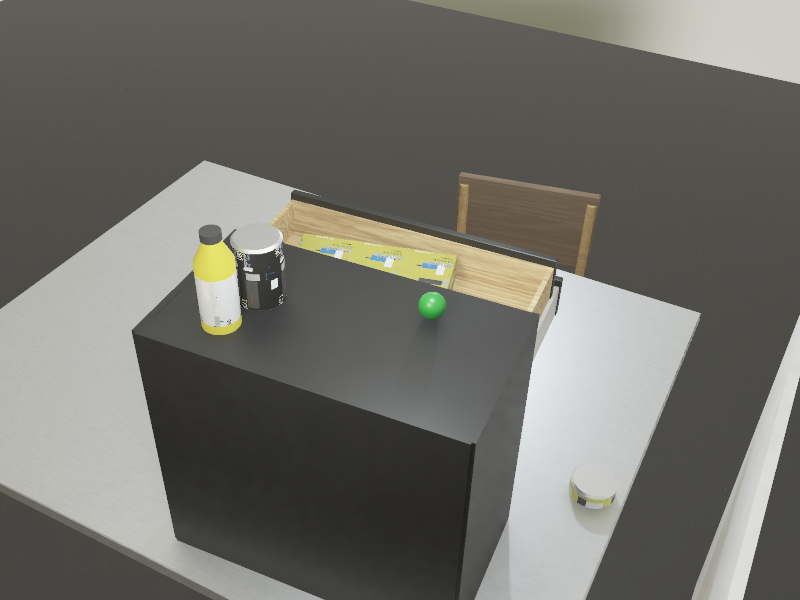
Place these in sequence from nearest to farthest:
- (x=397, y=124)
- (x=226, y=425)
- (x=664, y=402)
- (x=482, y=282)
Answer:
(x=226, y=425) < (x=482, y=282) < (x=664, y=402) < (x=397, y=124)

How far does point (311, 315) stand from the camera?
1.33 meters

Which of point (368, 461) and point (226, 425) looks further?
point (226, 425)

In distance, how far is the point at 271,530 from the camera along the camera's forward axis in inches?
56.94

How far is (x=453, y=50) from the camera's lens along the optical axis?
5490 mm

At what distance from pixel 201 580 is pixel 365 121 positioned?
11.594 feet

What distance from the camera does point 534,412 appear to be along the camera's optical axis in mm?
1847

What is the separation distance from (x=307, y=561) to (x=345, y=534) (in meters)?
0.13

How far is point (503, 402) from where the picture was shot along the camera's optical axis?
1.25 metres

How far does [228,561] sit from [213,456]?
26.5cm

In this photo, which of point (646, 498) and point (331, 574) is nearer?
point (331, 574)

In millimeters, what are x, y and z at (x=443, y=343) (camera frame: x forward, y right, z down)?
(1289, 61, 61)

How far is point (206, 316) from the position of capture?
127.6 cm

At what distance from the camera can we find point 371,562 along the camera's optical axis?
1385 mm

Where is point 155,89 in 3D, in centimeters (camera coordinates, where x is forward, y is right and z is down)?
(500.1, -133.1, -114.6)

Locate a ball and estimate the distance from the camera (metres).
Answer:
(432, 305), 1.303 metres

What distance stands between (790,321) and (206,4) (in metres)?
4.17

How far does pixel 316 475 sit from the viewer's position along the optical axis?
1.31 metres
